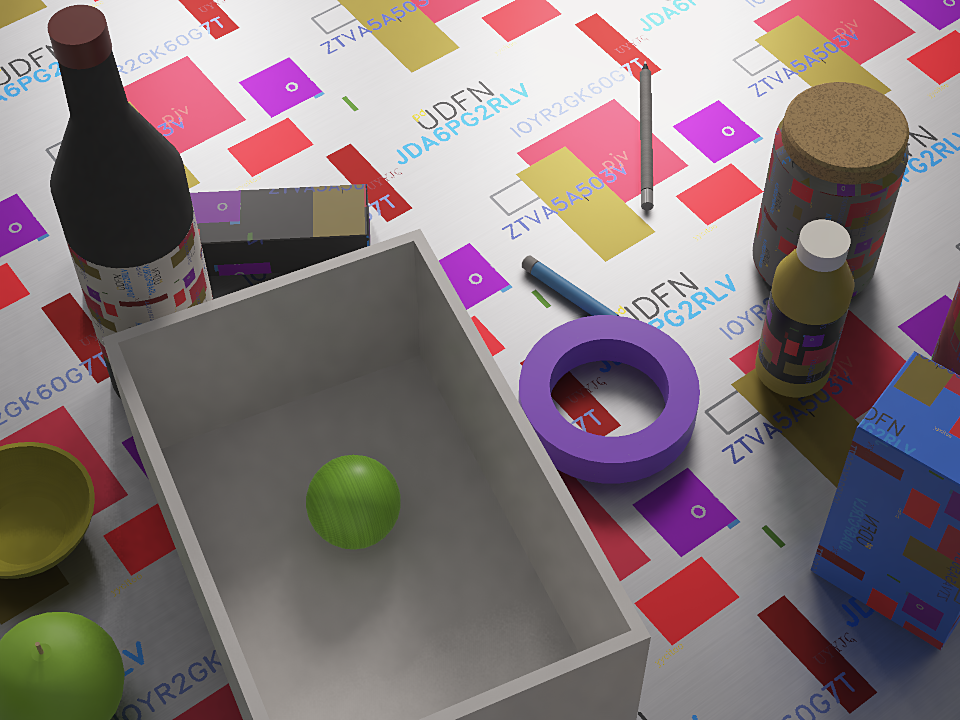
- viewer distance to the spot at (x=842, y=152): 40.2 inches
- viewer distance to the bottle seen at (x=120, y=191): 35.8 inches
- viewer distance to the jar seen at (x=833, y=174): 40.1 inches
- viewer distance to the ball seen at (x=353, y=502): 38.1 inches
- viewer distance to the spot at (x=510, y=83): 49.1 inches
